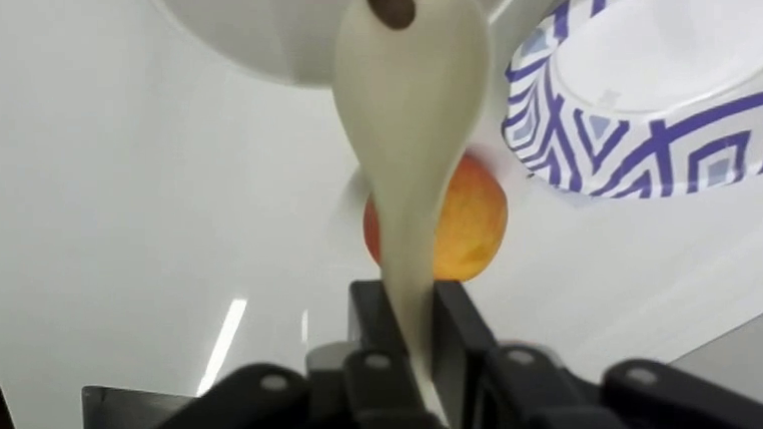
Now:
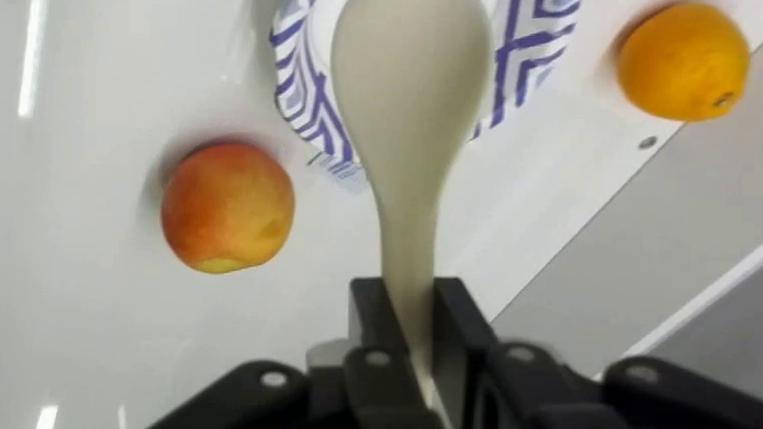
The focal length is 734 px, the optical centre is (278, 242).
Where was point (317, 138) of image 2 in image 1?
[543, 169]
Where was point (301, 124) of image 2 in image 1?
[528, 154]
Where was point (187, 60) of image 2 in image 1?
hidden
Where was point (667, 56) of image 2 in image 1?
out of view
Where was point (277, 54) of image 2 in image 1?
[512, 90]
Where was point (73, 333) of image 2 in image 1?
[266, 292]
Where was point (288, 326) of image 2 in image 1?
hidden
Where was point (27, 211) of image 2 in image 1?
[236, 192]
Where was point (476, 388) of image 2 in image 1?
on the gripper
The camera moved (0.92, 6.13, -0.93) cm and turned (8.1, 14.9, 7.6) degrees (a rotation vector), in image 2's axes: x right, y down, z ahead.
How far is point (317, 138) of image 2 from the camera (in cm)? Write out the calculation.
Match in image 1: (543, 169)
Lens distortion: small
With the camera's turn undone = (543, 169) rotated by (-8.1, -14.9, -7.6) degrees = (336, 254)
Disparity in y = 254 - 138 = 116 px
Pixels from centre = 254 - 242 = 12 px
Depth = (focal length × move down - pixels from centre × move ahead) / disparity = (734 × 6.13 - 12 × (-0.93)) / 116 = (4499.42 - (-11.16)) / 116 = 4510.58 / 116 = 38.9 cm
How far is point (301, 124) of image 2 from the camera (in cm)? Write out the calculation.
Match in image 1: (528, 154)
Lens distortion: small
With the camera's turn undone = (528, 154) rotated by (-8.1, -14.9, -7.6) degrees = (321, 242)
Disparity in y = 242 - 124 = 118 px
Pixels from centre = 242 - 242 = 0 px
Depth = (focal length × move down - pixels from centre × move ahead) / disparity = (734 × 6.13 - 0 × (-0.93)) / 118 = (4499.42 - 0) / 118 = 4499.42 / 118 = 38.1 cm
